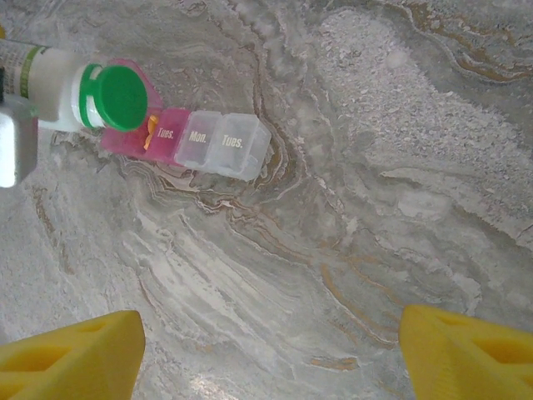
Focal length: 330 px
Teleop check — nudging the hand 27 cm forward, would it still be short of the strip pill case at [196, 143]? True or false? false
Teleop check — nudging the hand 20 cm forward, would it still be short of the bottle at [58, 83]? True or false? false
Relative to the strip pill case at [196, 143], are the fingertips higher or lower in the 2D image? In the 2D image, the fingertips appear lower than the strip pill case at [196, 143].
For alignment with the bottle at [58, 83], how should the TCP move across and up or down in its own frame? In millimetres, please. You'd move 123 mm to the left and 53 mm up.
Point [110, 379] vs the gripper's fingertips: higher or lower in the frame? Point [110, 379] is lower in the frame.
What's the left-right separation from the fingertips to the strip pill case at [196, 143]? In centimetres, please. Roughly 4.8 cm to the left.
